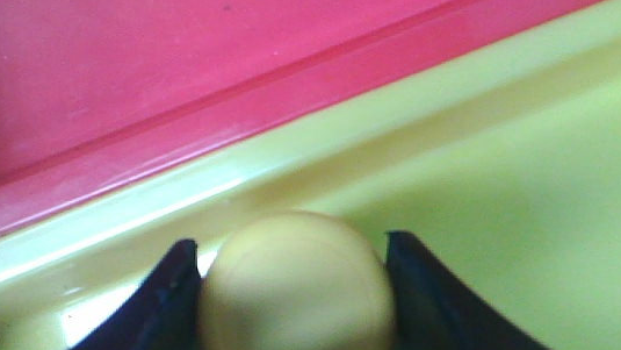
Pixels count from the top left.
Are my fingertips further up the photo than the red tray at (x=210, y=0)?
No

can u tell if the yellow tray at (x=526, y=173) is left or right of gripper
Right

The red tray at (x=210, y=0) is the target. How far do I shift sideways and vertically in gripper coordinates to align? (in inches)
Left by 1.3 inches, then up by 1.6 inches

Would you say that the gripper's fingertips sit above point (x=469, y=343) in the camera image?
Yes

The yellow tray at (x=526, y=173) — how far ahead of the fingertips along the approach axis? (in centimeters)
Approximately 7.8 centimeters

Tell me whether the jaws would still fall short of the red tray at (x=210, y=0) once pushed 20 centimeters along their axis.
No

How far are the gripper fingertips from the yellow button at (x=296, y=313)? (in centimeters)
Approximately 1.8 centimeters

